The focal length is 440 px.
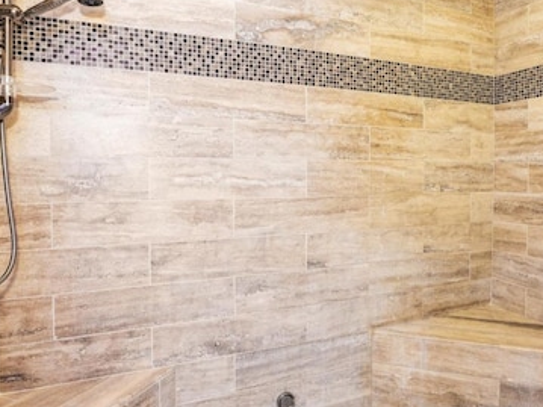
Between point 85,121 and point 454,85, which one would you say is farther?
point 454,85

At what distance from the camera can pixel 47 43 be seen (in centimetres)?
174

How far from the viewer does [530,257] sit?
231 centimetres

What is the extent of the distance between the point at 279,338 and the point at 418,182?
3.56 feet

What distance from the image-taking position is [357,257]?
2.21 meters

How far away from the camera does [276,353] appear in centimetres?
209

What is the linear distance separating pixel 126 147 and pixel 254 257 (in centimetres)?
73

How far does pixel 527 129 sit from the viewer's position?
229cm

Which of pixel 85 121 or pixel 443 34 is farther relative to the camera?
pixel 443 34

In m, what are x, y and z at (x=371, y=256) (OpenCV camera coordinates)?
(0.52, 0.27, 2.24)

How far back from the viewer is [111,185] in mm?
1841

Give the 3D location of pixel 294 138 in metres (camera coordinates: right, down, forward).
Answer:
(0.11, -0.31, 2.06)

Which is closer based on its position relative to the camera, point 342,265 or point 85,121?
point 85,121

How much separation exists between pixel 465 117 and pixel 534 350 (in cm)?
127

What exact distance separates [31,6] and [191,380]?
1.63 m

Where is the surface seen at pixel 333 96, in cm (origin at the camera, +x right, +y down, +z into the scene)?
(31, -53, 212)

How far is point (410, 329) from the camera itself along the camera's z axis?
223cm

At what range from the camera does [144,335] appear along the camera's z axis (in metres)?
1.92

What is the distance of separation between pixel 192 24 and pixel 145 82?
32cm

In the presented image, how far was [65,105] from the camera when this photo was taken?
1772 millimetres

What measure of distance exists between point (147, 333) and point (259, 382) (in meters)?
0.56
